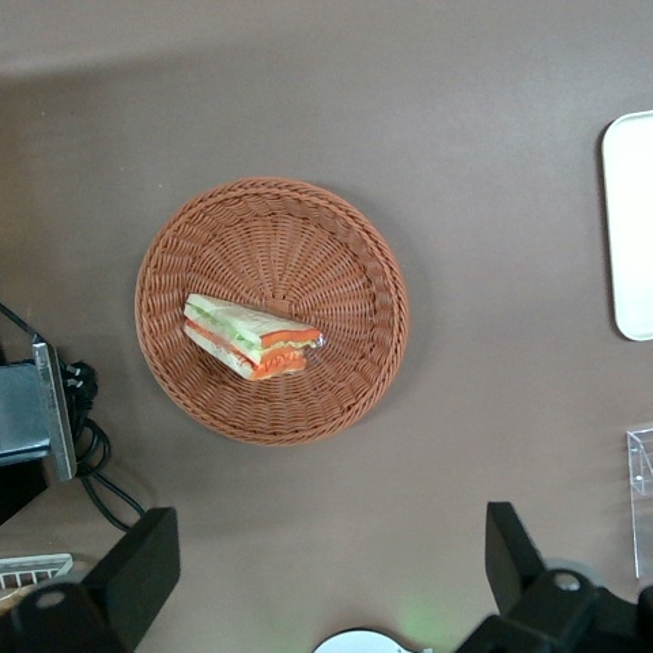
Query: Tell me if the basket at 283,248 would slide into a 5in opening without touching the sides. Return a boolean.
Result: False
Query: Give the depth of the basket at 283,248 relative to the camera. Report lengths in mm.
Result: 602mm.
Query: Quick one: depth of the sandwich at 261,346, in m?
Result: Approximately 0.519m.
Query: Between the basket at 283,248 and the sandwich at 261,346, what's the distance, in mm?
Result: ~138mm
